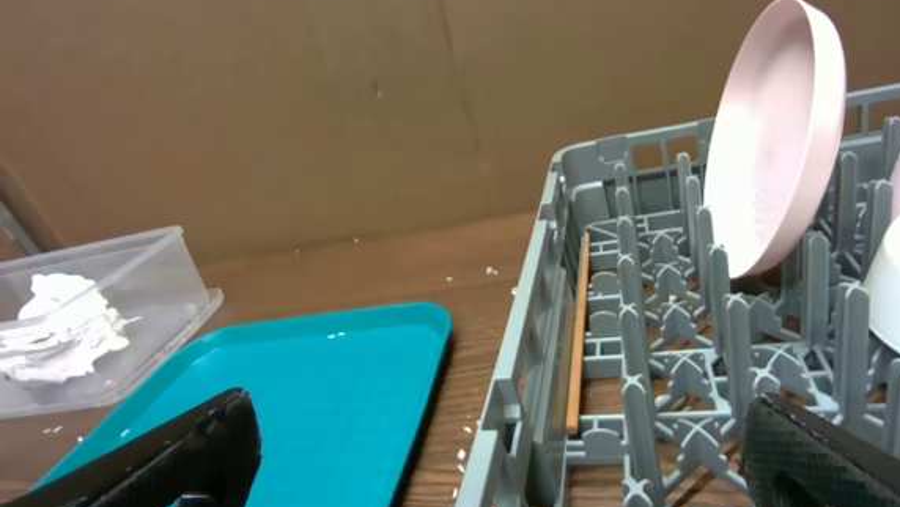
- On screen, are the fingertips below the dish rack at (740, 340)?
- yes
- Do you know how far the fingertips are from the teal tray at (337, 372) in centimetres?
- 37.8 centimeters
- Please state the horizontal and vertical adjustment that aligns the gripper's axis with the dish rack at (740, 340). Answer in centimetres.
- right by 12.1 centimeters, down by 8.6 centimeters
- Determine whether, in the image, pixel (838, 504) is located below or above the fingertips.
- below
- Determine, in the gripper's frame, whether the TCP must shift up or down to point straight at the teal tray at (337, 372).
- down
